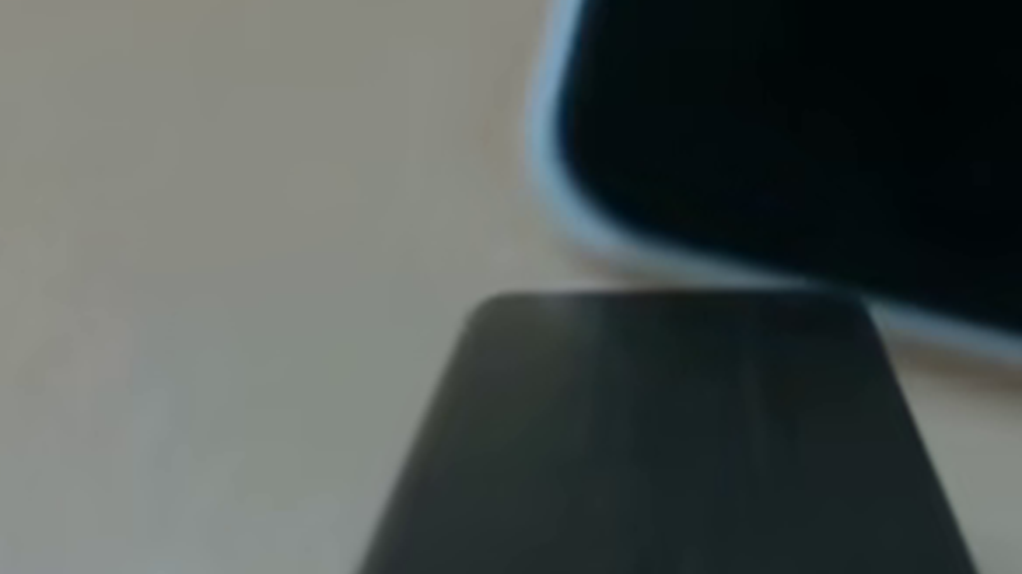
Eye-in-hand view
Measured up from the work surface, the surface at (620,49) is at 25 mm.
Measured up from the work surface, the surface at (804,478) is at 154 mm.
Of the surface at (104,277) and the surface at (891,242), the surface at (104,277) is lower.
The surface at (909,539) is 165 mm above the work surface.
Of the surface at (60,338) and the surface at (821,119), the surface at (821,119) is higher.
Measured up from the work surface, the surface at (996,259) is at 28 mm.
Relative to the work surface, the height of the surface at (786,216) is 26 mm.
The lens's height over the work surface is 270 mm.
